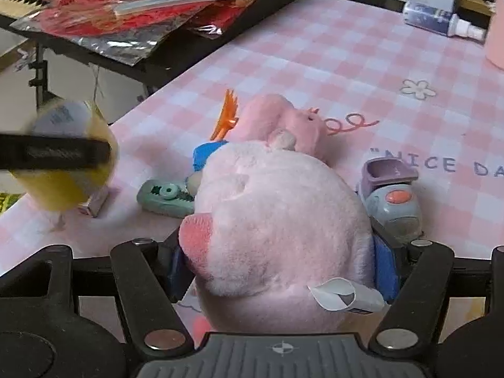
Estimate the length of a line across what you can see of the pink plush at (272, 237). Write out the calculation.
True span: about 5.6 cm
Edges: (179, 237), (371, 237)
Span in pixels = 371 - 179 = 192 px
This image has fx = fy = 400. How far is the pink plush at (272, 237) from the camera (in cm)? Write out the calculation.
Distance from the camera = focal length * true span / span in pixels = 400 * 5.6 / 192 = 11.7 cm
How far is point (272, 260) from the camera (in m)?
0.103
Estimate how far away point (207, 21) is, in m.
0.470
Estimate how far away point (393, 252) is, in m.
0.100
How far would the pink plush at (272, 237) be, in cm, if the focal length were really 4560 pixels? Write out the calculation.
Distance from the camera = focal length * true span / span in pixels = 4560 * 5.6 / 192 = 133.0 cm
